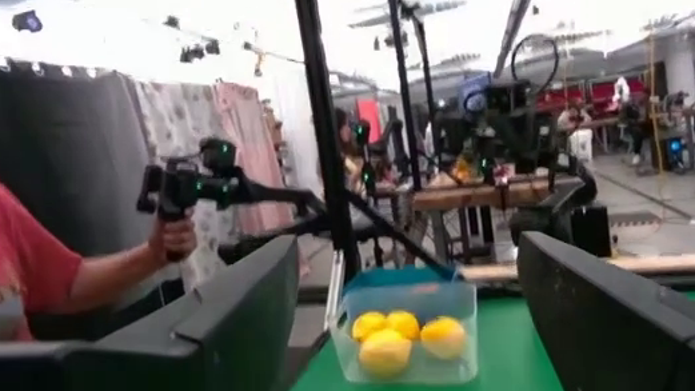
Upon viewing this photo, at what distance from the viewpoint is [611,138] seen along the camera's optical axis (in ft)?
15.624

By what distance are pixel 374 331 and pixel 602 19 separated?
499.2cm

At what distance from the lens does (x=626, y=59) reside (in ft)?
14.751

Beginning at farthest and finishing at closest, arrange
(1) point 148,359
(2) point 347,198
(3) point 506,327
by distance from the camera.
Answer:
1. (2) point 347,198
2. (3) point 506,327
3. (1) point 148,359

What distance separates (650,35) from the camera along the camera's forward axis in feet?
14.308

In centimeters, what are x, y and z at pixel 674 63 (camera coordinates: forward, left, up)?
(439.1, -346.2, 139.6)

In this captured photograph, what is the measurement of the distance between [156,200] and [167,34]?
4069 millimetres

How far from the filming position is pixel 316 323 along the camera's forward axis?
2.880 ft

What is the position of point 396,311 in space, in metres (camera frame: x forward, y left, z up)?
(0.722, -0.082, -0.192)

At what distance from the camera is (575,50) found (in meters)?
4.580

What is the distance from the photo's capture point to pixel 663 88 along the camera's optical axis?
4.482m

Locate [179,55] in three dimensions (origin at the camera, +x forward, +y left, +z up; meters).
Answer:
(4.281, 1.645, 1.374)

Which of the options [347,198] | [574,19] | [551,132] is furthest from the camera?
[574,19]

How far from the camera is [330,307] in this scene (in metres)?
0.851

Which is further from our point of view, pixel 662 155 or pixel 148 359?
pixel 662 155

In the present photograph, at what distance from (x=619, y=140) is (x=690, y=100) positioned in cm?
77.8

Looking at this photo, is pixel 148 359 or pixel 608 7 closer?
pixel 148 359

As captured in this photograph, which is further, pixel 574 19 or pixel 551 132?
pixel 574 19

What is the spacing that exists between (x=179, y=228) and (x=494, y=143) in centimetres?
52.9

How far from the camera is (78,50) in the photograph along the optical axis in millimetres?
3601

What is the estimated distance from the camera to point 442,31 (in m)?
4.577

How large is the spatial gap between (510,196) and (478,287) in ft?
4.948

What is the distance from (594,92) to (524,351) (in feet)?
16.342
